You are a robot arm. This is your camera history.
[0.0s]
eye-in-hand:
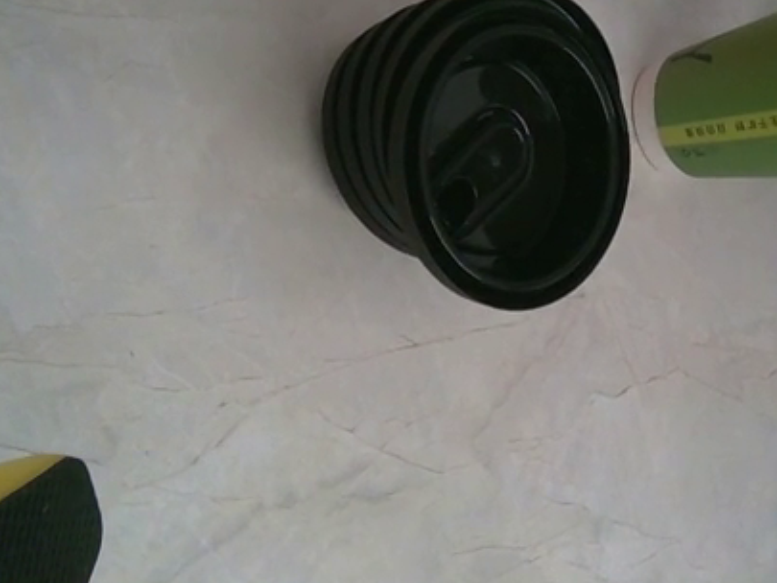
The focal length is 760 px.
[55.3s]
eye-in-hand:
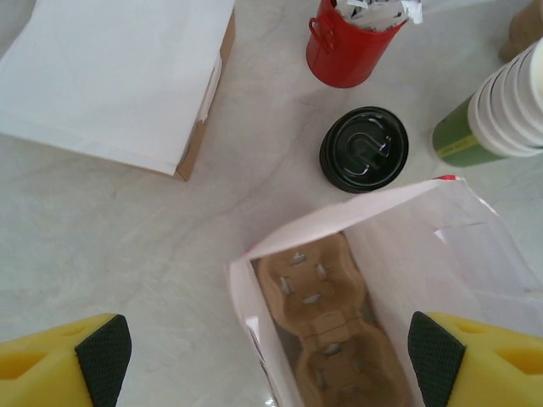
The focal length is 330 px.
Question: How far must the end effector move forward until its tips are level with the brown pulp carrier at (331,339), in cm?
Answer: 17.6 cm

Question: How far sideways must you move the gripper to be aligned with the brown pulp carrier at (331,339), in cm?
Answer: Right: 6.6 cm

